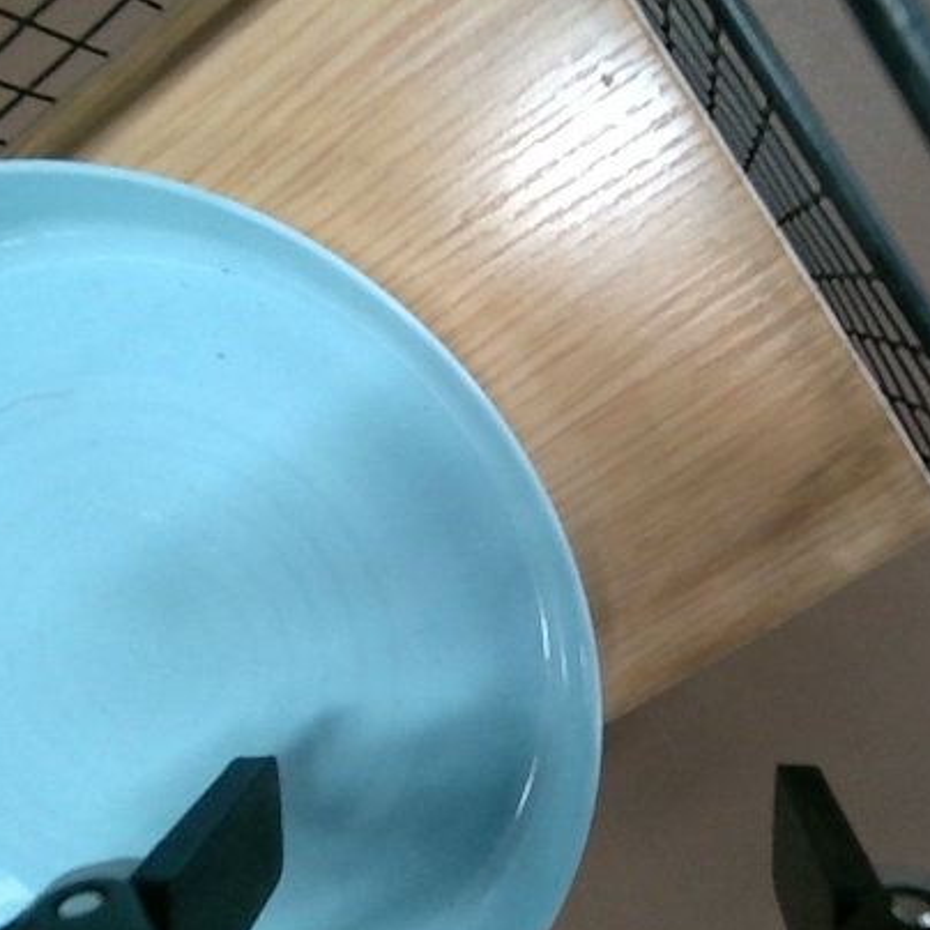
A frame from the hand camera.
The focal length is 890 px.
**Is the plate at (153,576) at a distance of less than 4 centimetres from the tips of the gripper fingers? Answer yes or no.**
no

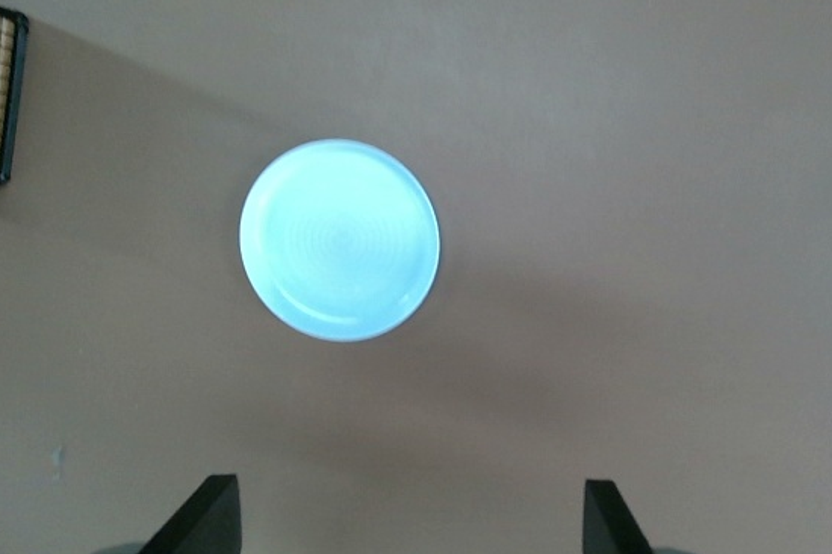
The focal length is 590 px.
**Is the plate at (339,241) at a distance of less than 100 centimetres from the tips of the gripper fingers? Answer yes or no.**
yes

